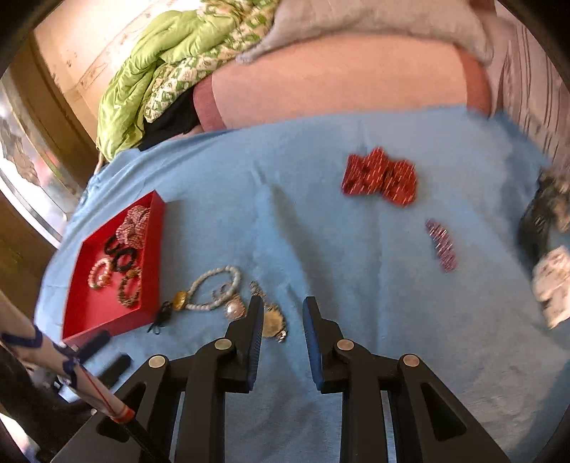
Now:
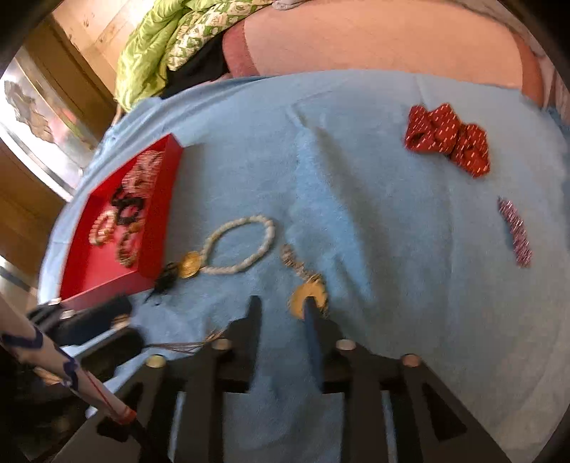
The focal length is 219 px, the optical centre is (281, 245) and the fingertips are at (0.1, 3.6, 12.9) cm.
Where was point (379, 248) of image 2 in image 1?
[320, 277]
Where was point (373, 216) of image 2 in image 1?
[316, 253]
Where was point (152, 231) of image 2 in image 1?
[148, 277]
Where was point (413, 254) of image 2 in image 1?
[348, 278]
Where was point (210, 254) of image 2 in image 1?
[194, 295]
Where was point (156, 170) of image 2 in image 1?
[145, 224]
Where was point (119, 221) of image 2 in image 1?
[115, 268]
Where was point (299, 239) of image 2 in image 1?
[262, 276]
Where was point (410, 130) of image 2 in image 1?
[345, 178]
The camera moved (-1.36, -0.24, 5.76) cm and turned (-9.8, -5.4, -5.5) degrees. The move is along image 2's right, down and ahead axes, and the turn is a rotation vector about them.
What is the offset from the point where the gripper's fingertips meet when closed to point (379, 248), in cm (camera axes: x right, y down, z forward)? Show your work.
Match in image 1: (320, 277)
Lens distortion: too large to triangulate
Depth: about 13.8 cm
Right of the camera: about 6.7 cm
Down from the camera: about 0.2 cm
From the fingertips = (right, down, depth) - fingertips = (6.7, 0.2, 13.8) - (0.1, 3.6, 12.9) = (6.6, -3.4, 0.9) cm
Is that point where the fingertips would close? no
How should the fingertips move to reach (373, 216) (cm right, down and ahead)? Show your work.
Match in image 1: (316, 253)
Lens distortion: too large to triangulate
Depth: about 15.0 cm
Right of the camera: about 6.8 cm
Down from the camera: about -2.2 cm
From the fingertips = (right, down, depth) - fingertips = (6.8, -2.2, 15.0) - (0.1, 3.6, 12.9) = (6.7, -5.8, 2.1) cm
Is that point where the fingertips would close? no
